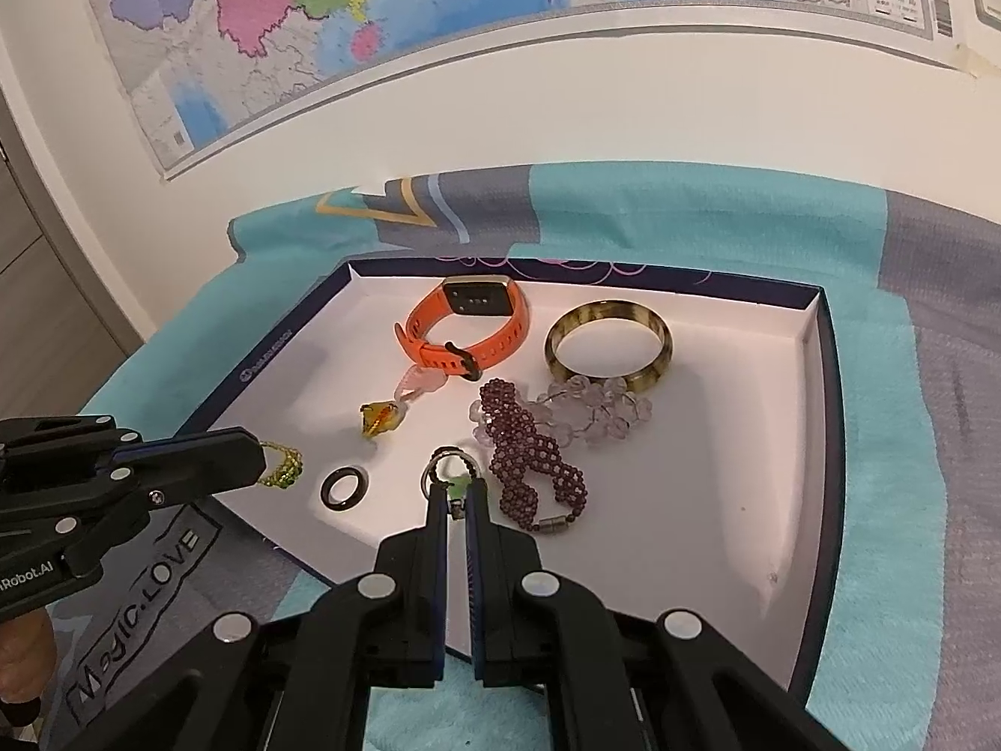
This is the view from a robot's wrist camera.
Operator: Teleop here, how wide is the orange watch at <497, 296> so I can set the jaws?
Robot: 6.6 cm
